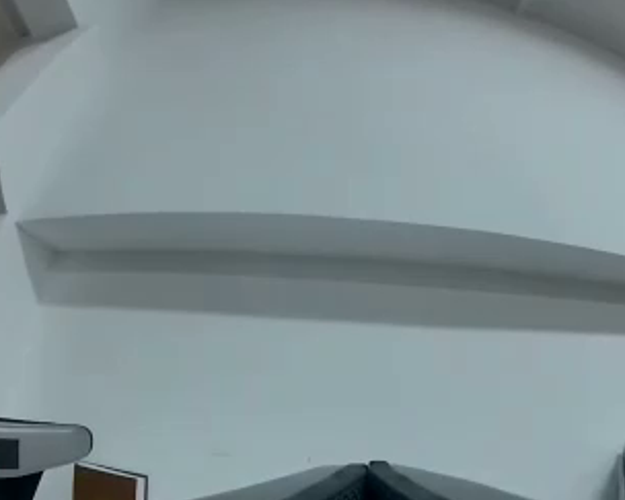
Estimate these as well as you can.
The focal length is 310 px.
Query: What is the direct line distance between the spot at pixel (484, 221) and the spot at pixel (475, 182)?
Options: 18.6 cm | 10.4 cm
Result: 10.4 cm
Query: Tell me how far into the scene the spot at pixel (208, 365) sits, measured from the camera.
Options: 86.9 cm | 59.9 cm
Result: 59.9 cm
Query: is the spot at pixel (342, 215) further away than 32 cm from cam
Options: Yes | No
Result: Yes
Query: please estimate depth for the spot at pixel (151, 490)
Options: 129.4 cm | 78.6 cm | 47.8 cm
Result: 47.8 cm
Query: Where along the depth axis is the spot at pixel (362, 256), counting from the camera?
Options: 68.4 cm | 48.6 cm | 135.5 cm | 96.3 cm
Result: 68.4 cm
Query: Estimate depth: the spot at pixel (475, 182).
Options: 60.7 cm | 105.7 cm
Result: 60.7 cm
